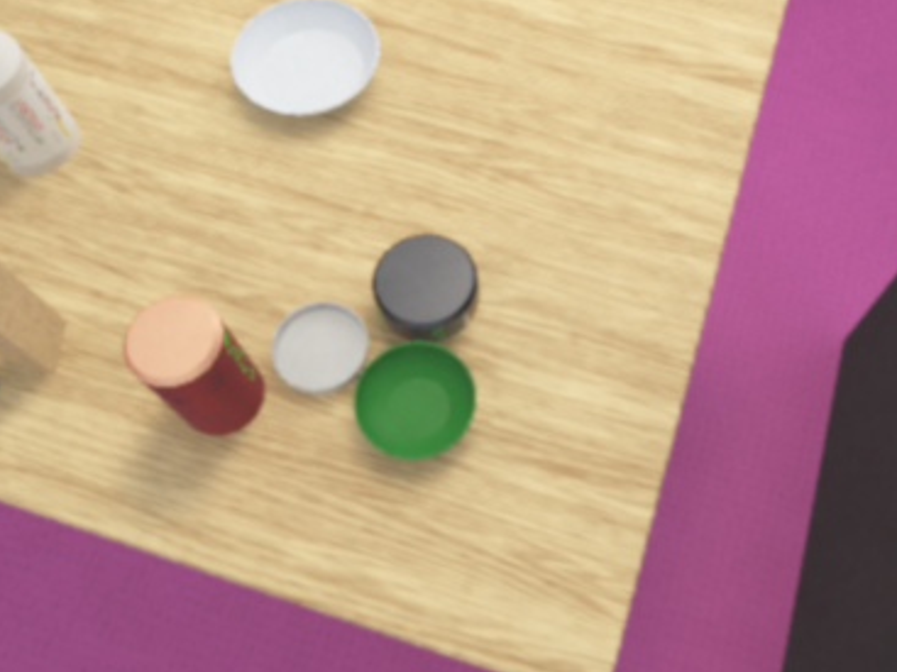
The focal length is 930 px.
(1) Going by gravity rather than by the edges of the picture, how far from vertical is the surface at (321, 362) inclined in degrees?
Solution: 90
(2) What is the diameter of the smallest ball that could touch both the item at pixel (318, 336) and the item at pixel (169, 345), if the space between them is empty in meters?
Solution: 0.012
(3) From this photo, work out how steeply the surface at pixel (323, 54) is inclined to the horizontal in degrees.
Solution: 0
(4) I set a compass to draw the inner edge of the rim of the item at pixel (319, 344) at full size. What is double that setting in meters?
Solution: 0.072
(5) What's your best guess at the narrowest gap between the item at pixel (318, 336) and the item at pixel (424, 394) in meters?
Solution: 0.010
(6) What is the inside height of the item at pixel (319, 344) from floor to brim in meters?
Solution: 0.011
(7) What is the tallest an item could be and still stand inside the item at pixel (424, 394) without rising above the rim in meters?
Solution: 0.022
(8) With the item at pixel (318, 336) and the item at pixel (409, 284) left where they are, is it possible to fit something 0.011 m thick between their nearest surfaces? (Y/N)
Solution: Y
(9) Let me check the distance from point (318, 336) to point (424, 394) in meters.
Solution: 0.100
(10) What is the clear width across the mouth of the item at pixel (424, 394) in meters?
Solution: 0.090
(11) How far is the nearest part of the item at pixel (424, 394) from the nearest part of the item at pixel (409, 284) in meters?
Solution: 0.008
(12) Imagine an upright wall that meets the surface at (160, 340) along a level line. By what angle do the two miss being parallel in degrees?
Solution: 90
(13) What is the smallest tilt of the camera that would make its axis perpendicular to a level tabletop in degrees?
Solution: 23
